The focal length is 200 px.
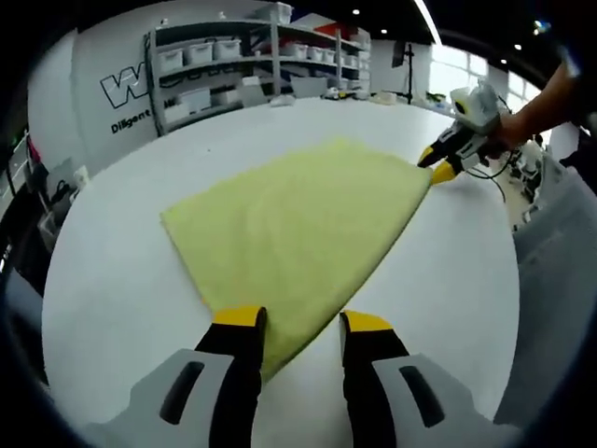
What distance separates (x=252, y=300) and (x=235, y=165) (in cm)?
25.2

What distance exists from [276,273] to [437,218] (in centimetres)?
19.1

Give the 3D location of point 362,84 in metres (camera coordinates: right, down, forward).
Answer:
(1.401, -3.254, 3.655)

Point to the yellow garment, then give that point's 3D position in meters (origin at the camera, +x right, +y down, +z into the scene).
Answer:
[298, 224], at (-0.003, 0.001, 0.194)

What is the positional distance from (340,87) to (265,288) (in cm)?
395.7

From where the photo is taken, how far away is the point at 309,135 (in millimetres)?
431

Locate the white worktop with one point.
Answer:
(112,280)

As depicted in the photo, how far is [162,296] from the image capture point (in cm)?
13.2

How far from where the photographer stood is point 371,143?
0.392m

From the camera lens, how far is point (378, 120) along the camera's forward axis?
0.604m

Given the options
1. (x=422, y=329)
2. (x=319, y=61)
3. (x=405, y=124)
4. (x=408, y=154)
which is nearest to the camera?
(x=422, y=329)

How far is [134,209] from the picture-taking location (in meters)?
0.236

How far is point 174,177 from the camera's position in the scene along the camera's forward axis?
306mm

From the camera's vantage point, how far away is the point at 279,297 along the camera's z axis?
0.135m

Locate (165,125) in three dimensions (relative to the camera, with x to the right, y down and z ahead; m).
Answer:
(-1.327, -0.950, 1.407)

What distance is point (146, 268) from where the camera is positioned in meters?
0.153

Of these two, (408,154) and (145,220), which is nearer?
(145,220)

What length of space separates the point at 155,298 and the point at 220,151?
0.342 meters

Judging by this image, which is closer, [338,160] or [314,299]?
[314,299]
